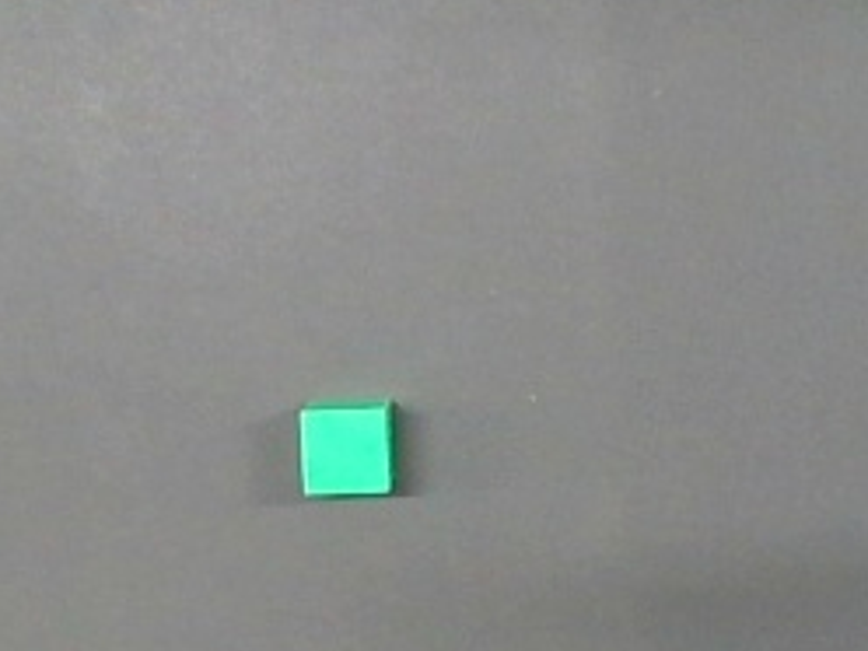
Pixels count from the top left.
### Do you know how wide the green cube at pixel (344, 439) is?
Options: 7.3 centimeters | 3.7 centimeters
3.7 centimeters

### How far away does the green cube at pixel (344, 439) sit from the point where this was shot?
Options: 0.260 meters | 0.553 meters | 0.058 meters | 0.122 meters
0.553 meters

